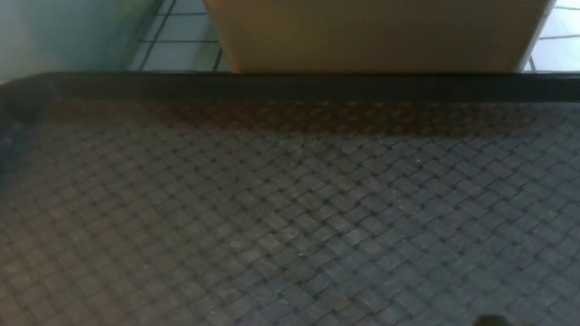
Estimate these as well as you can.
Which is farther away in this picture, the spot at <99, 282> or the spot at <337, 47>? spot at <337, 47>
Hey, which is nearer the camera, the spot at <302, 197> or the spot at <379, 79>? spot at <302, 197>
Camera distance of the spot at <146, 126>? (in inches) 16.3
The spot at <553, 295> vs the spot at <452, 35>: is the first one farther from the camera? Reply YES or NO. NO.
